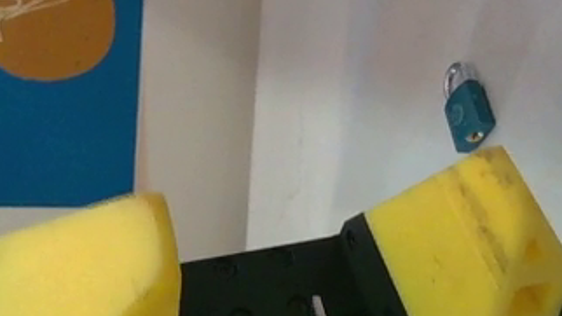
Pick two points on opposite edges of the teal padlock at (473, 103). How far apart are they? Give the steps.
Actual size ≈ 2.2 cm
Edge pixels: (445, 112), (489, 99)
Size in the image = √((489 − 445)² + (112 − 99)²) = 46 px
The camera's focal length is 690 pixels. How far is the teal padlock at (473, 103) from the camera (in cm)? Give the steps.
Depth = focal length × actual size / size in the image = 690 × 2.2 / 46 = 33.0 cm
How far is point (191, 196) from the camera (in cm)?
82.4
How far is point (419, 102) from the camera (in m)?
0.377
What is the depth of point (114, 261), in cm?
9.7
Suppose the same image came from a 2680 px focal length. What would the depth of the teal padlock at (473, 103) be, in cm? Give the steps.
Depth = focal length × actual size / size in the image = 2680 × 2.2 / 46 = 128.2 cm
